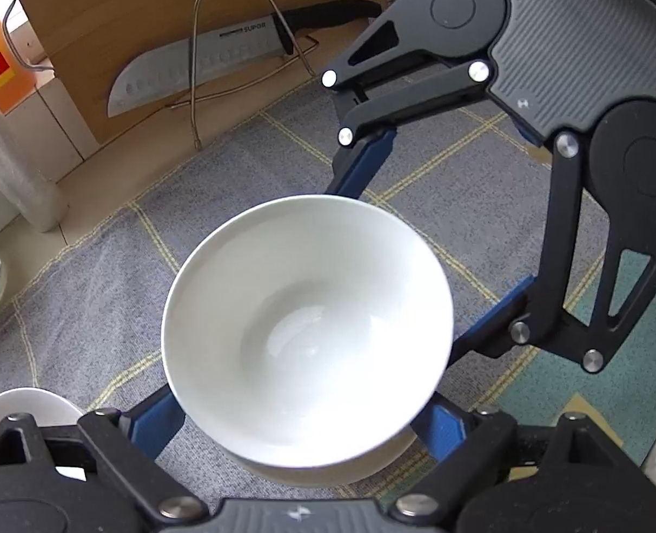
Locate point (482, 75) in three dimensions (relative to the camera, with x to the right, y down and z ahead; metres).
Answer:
(0.052, -0.064, 0.117)

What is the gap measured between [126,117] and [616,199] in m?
0.355

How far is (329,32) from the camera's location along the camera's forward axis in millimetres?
466

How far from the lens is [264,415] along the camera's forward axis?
5.50 inches

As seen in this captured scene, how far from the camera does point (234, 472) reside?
0.210 metres

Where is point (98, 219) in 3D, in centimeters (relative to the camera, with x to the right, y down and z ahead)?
(-21.2, -4.7, 33.1)

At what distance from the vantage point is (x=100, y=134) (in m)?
0.301

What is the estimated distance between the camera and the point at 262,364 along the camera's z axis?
161mm

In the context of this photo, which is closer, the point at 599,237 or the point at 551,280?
the point at 551,280

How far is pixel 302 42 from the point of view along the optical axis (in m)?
0.368

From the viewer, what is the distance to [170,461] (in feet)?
0.699

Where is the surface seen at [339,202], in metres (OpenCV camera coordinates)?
(0.005, -0.025, 0.159)

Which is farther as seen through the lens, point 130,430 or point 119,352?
point 119,352

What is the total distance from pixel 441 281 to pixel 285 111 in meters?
0.299

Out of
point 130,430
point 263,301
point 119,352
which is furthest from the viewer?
point 119,352

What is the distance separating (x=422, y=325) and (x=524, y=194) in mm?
220

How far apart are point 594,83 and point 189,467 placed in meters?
0.269

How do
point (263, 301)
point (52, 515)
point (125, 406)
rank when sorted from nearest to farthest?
point (52, 515)
point (263, 301)
point (125, 406)

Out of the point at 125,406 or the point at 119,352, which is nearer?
the point at 125,406

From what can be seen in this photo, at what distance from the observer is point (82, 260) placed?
0.994 ft

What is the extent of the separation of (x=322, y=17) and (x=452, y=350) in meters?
0.357

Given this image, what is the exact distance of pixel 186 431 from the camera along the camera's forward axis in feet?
0.734

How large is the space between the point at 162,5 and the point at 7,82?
0.174 metres
